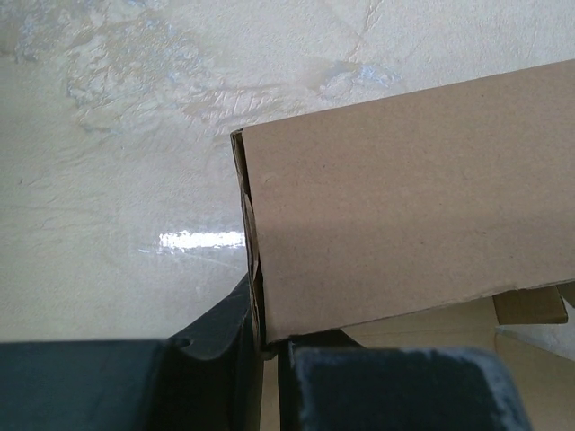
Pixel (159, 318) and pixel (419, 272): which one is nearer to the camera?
Pixel (419, 272)
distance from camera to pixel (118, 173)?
20.4cm
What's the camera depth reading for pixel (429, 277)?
7.8cm
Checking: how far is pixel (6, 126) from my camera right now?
21.4cm
